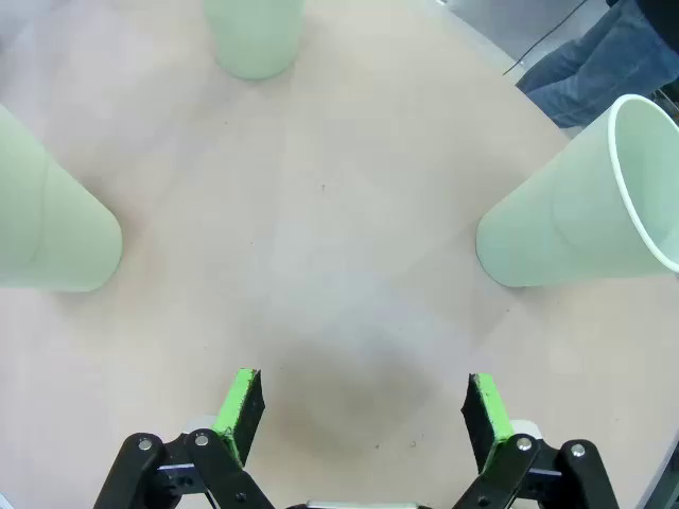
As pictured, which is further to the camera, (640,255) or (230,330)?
(230,330)

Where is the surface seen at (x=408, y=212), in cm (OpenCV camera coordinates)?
(5.3, -4.4, 27.8)

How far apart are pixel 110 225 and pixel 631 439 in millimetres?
503

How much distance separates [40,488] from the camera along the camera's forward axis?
0.691 ft

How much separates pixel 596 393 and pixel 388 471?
205 mm

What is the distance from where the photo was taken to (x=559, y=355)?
10.99 inches

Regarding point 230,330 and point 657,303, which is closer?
point 230,330

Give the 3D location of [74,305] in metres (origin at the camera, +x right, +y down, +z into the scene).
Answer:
(-0.197, 0.026, 0.238)

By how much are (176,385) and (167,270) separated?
8.1 centimetres

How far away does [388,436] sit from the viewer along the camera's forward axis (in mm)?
255

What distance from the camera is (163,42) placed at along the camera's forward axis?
0.900ft

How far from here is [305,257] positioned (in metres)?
0.264

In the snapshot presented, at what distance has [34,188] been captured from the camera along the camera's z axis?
126 millimetres

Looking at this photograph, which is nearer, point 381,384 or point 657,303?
point 381,384

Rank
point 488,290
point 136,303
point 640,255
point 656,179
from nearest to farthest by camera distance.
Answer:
point 640,255, point 656,179, point 136,303, point 488,290

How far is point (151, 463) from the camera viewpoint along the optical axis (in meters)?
0.081

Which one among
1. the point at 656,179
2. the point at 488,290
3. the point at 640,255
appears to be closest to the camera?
the point at 640,255

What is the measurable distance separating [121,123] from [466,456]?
38.2 cm

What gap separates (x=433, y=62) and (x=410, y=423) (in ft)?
1.000

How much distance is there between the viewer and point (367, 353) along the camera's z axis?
261mm

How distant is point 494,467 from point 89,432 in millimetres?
279

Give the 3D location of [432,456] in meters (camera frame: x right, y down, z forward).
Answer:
(0.071, 0.138, 0.256)

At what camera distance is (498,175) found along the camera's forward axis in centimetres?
29.3
